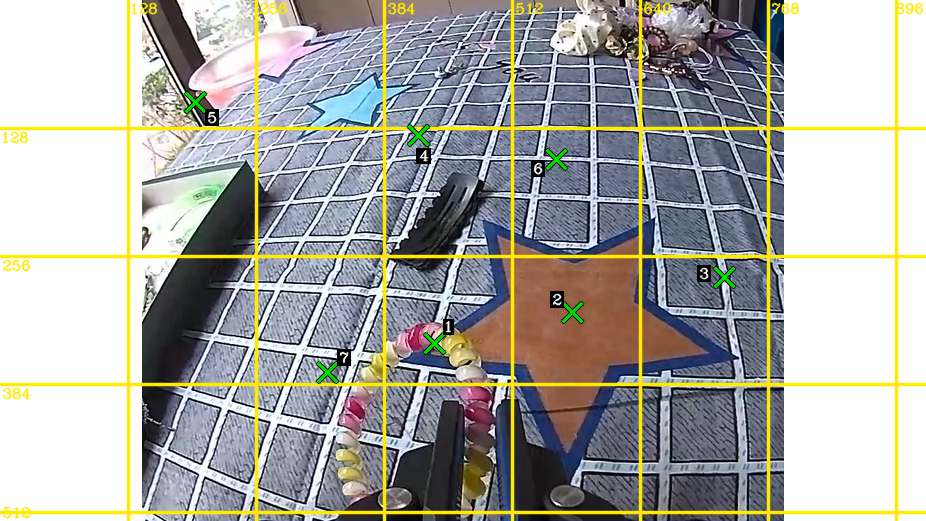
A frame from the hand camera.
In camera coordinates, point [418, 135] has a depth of 357 millimeters.
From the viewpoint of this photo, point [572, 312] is 217 millimeters away.
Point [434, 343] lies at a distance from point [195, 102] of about 1434 millimeters.
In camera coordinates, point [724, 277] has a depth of 211 millimeters.
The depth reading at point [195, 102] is 1145 millimeters.
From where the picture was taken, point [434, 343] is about 147 millimeters away.
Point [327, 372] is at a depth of 219 millimeters.
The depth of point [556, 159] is 305 millimeters.
